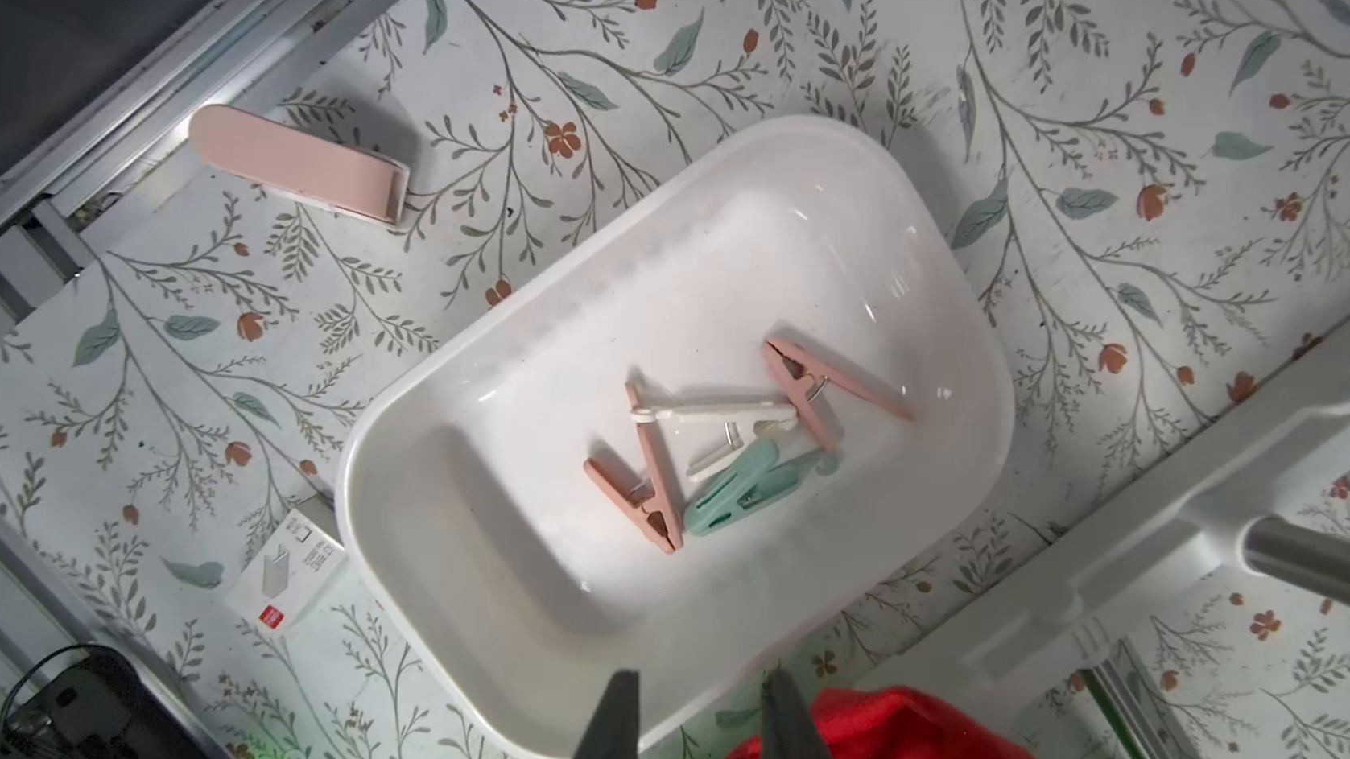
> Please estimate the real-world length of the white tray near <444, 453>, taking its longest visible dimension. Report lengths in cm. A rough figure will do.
24 centimeters
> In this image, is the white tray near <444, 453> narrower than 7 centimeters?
no
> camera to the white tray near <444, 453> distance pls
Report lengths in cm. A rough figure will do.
25 centimeters
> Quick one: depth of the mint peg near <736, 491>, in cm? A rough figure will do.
25 centimeters
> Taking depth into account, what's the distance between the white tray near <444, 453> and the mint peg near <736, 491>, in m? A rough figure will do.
0.14 meters
